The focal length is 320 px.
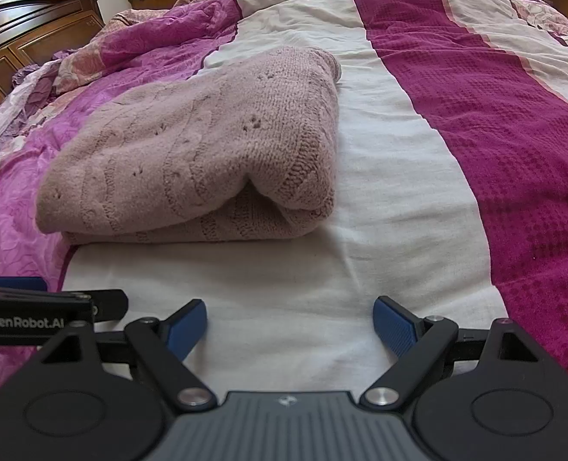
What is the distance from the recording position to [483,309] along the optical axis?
0.123 metres

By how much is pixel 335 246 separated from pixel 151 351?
11.3 centimetres

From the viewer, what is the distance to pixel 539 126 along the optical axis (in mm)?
188

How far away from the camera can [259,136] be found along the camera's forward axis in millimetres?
137

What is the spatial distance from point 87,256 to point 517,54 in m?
0.519

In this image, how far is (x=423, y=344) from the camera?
0.075 m

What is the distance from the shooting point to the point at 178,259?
18.4cm

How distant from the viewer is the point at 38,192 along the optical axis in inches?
7.13

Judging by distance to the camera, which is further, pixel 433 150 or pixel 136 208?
pixel 433 150

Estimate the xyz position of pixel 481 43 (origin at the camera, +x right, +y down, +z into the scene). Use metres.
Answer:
(0.285, -0.270, 0.339)

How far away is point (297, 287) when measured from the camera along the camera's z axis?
0.507ft

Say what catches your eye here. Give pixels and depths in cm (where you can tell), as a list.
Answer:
- crumpled floral quilt (82, 65): 68.6 cm
- bed (413, 263): 14.9 cm
- dark magenta waffle-textured band (543, 155)
- plain cream band (370, 143)
- carved dark wooden headboard (4, 35)

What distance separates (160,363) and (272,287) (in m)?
0.094

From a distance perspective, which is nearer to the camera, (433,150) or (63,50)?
(433,150)

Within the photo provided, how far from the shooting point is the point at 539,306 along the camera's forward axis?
0.112 meters

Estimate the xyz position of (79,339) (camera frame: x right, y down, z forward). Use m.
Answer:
(-0.056, 0.030, 0.070)

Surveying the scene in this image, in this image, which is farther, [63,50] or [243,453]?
[63,50]

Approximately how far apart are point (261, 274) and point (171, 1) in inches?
103.75
